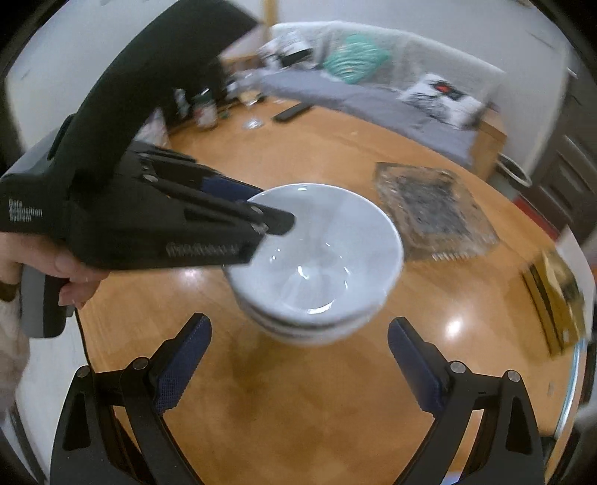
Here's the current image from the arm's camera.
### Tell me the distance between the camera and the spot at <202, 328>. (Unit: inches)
4.0

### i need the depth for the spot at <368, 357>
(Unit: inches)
7.4

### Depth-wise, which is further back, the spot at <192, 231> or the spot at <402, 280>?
spot at <402, 280>

